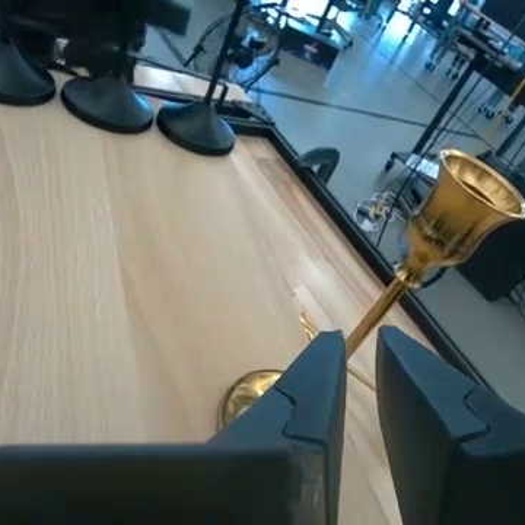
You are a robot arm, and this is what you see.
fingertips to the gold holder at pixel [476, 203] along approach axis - 5 centimeters
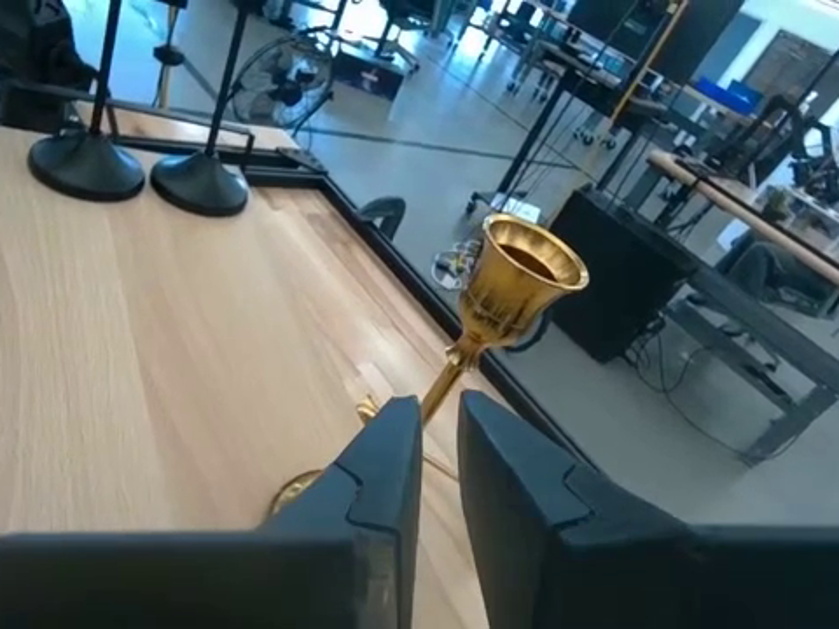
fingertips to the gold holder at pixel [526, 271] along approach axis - 5 centimeters
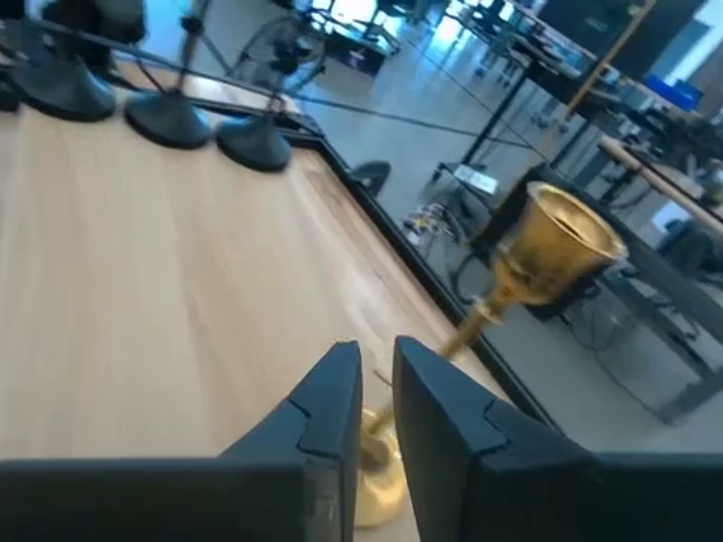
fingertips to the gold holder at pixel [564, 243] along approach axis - 5 centimeters
